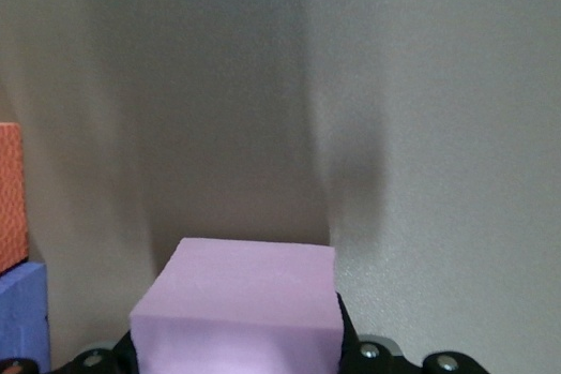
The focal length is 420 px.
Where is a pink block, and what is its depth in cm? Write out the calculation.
Position in the image: (236, 328)
Opposite edges: (131, 326), (342, 326)
Span in pixels = 342 − 131 = 211 px
True span ≈ 5.9 cm
Depth = focal length × true span / span in pixels = 420 × 5.9 / 211 = 11.7 cm
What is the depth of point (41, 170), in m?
0.18
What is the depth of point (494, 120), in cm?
16.5
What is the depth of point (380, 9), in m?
0.16
